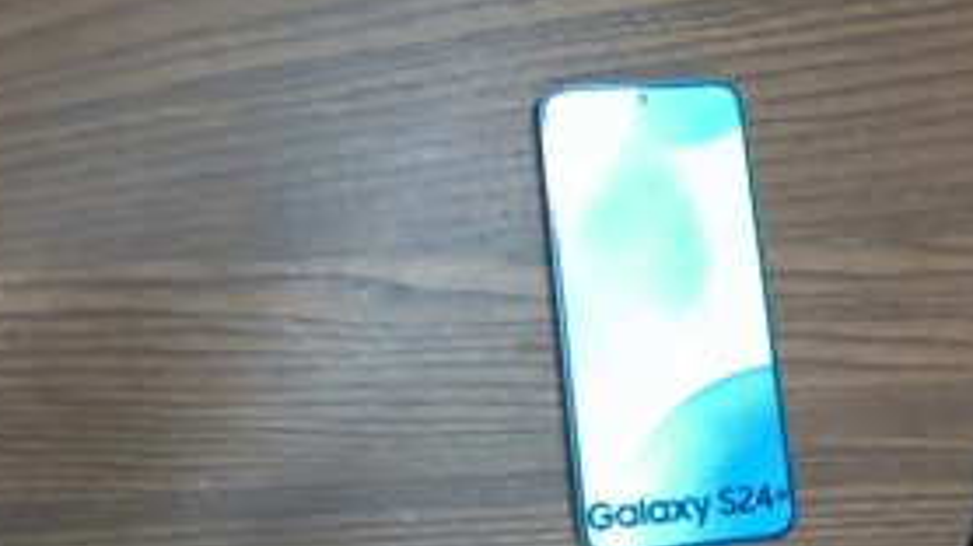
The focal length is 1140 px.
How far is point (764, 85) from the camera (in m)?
0.422
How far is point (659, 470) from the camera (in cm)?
37.8
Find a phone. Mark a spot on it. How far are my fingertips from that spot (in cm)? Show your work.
Where the fingertips would meet: pixel (443, 516), depth ≈ 9.5 cm
Phone: pixel (680, 460), depth ≈ 38.0 cm
Forward = object depth − fingertip depth = 38.0 − 9.5 = 28.5 cm
Right of the fingertips ≈ 7.6 cm
Down from the fingertips ≈ 8.2 cm
Total distance = √(forward² + right² + down²) = √(28.5² + 7.6² + 8.2²) = 30.6 cm
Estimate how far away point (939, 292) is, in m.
0.418
